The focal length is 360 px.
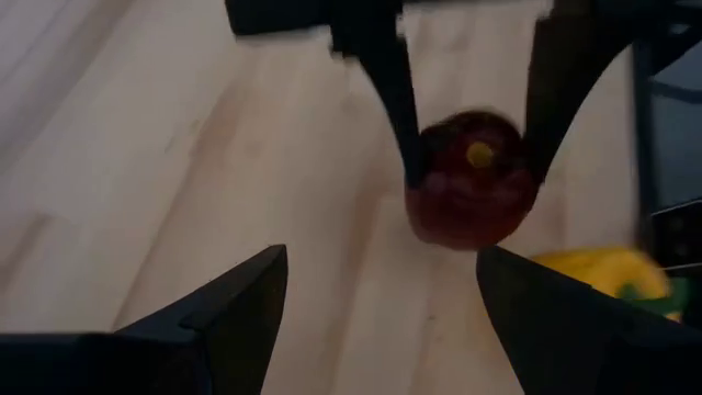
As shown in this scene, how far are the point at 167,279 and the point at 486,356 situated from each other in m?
0.212

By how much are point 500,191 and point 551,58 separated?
0.061 meters

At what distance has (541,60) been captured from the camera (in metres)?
0.160

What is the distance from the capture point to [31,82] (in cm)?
27.1

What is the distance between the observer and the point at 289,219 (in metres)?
0.249

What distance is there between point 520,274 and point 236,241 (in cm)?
19.7

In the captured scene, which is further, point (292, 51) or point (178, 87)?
point (292, 51)

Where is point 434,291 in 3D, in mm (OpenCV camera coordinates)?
(55, 61, 240)

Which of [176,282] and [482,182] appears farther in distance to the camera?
[176,282]

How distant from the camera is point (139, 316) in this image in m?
0.219

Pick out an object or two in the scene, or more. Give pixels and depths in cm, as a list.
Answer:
- fruit (472, 192): 16.3 cm

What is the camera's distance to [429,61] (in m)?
0.312

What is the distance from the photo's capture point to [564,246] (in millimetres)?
260

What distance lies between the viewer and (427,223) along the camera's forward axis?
7.16 inches

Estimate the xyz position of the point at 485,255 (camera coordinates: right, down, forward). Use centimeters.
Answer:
(3.8, 1.6, 10.4)

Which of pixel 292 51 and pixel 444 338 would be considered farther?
pixel 292 51

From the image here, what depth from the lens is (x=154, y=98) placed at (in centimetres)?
27.6

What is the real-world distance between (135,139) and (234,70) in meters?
0.093
